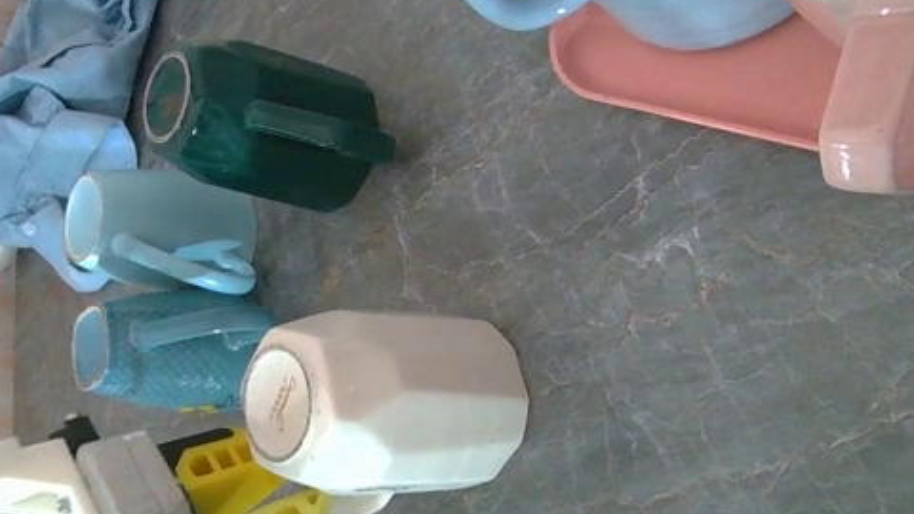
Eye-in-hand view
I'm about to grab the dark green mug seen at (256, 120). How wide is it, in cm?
about 7.4 centimeters
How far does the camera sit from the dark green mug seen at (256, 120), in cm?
about 36.9 centimeters
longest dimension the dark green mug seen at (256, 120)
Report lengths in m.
about 0.133 meters
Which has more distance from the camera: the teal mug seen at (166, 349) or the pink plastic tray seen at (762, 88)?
the teal mug
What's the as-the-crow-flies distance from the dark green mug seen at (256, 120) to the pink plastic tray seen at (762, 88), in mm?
about 222 millimeters
